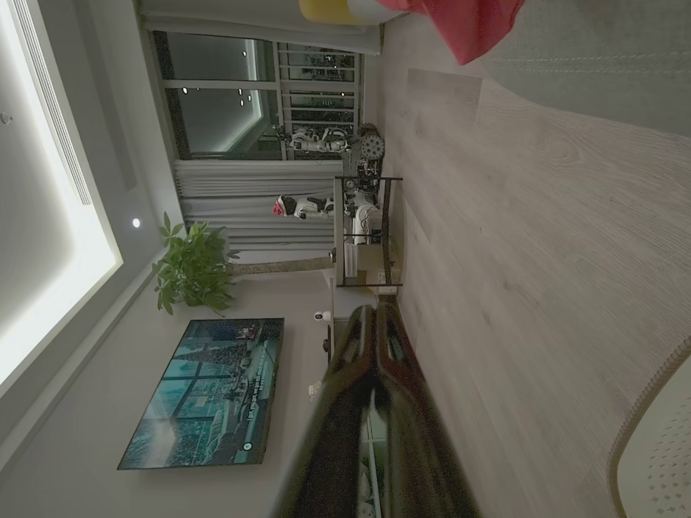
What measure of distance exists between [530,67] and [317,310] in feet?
8.918

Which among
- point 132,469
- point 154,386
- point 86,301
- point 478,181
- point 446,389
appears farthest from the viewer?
point 86,301

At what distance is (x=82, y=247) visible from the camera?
339.6 centimetres

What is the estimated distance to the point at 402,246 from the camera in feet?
8.208

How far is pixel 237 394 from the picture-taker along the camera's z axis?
234.3cm

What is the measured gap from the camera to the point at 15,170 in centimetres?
272.7

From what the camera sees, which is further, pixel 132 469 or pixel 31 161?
pixel 31 161

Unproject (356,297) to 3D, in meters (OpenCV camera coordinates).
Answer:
(0.078, 0.276, 2.556)

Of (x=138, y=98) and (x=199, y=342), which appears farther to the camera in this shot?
(x=138, y=98)

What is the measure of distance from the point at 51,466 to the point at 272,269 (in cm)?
181.4

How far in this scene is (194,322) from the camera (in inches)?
118.90

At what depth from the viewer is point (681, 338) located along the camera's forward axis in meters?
0.476

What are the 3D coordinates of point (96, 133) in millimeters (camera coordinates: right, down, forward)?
(-2302, -1166, 3516)

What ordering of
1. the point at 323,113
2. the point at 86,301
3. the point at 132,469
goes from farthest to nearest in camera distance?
1. the point at 323,113
2. the point at 86,301
3. the point at 132,469

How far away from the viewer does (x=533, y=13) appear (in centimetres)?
32.6

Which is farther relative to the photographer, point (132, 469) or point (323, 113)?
point (323, 113)

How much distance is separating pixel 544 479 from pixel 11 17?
12.985 feet

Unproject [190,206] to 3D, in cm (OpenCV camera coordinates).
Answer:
(-163.1, -55.7, 399.8)

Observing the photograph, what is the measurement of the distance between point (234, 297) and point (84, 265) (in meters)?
1.411

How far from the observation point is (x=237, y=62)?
11.884 ft

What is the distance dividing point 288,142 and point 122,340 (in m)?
2.128

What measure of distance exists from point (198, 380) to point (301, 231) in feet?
6.079

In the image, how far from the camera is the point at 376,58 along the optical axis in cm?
334.0
